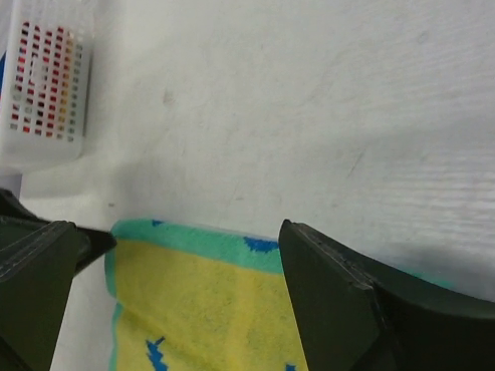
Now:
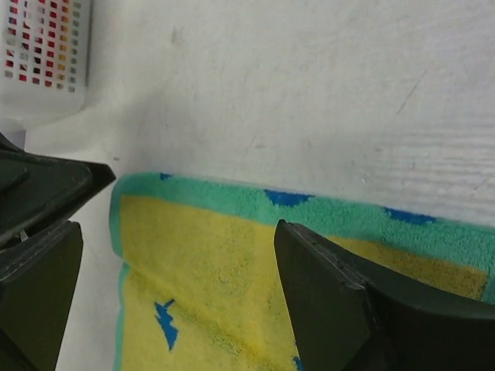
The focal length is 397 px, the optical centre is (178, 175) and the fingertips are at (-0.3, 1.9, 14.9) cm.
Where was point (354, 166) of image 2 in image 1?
[317, 218]
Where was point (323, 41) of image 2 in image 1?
[291, 112]
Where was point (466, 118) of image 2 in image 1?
[398, 182]
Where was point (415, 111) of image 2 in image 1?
[361, 175]
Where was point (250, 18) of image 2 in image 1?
[231, 88]
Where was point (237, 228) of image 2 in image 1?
[220, 271]
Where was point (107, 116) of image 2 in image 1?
[103, 165]
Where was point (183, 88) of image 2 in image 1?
[173, 144]
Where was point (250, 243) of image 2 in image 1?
[232, 284]
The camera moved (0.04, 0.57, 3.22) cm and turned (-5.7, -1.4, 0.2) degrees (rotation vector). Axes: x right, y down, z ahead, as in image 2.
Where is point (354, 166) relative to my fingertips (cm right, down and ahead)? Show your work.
Match in image 1: (317, 218)
Lens distortion: small
With the camera's turn undone = (317, 218) rotated by (5.7, 1.4, -0.2) degrees = (327, 178)
Disparity in x = 327 - 354 = -27 px
Pixels from centre = 327 - 178 = 149 px
Depth = (focal length * move right - pixels from centre * move ahead) / disparity = (397 * 0.04 - 149 * 3.22) / (-27) = (15.88 - 479.78) / (-27) = -463.9 / (-27) = 17.2 cm
Right of the camera = (x - centre x) * depth / focal length = (354 - 178) * 17.2 / 397 = 7.6 cm
Down from the camera = (y - centre y) * depth / focal length = (166 - 175) * 17.2 / 397 = -0.4 cm
Offset = (right, down, depth) - fingertips = (7.6, -0.4, 17.2) - (-0.3, 1.9, 14.9) = (7.9, -2.3, 2.3) cm
Between the fingers? no
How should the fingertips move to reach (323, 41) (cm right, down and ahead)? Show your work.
Match in image 1: (291, 112)
Lens distortion: small
With the camera's turn undone = (291, 112) rotated by (5.7, 1.4, -0.2) degrees = (304, 70)
Disparity in y = 70 - 41 = 29 px
Pixels from centre = 70 - 175 = -105 px
Depth = (focal length * move down - pixels from centre * move ahead) / disparity = (397 * 0.57 - (-105) * 3.22) / 29 = (226.29 - (-338.1)) / 29 = 564.39 / 29 = 19.5 cm
Right of the camera = (x - centre x) * depth / focal length = (323 - 178) * 19.5 / 397 = 7.1 cm
Down from the camera = (y - centre y) * depth / focal length = (41 - 175) * 19.5 / 397 = -6.6 cm
Offset = (right, down, depth) - fingertips = (7.1, -6.6, 19.5) - (-0.3, 1.9, 14.9) = (7.4, -8.5, 4.6) cm
Between the fingers? no
